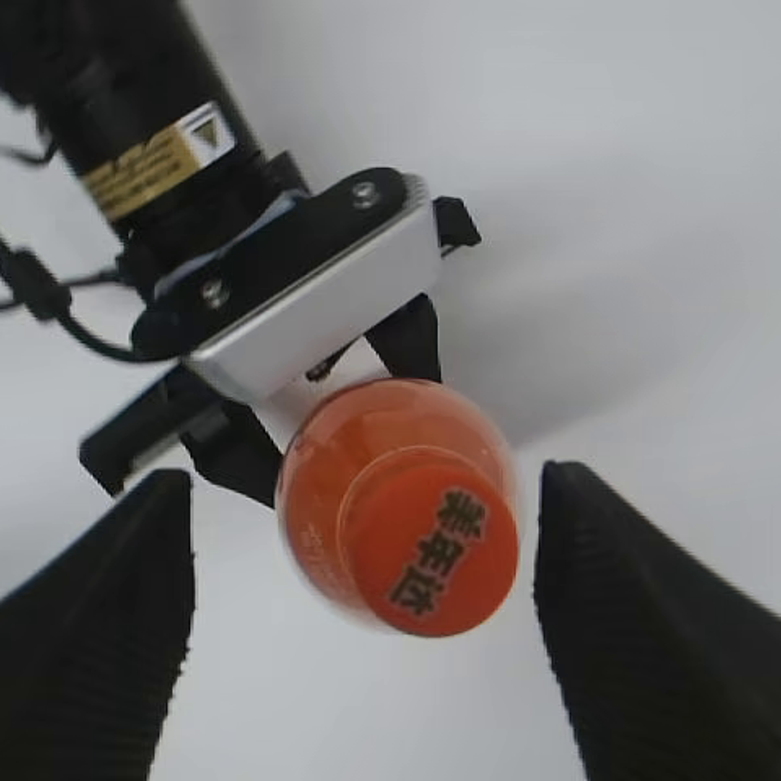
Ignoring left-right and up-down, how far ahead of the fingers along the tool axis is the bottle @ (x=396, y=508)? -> 1 centimeter
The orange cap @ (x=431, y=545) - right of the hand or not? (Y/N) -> Y
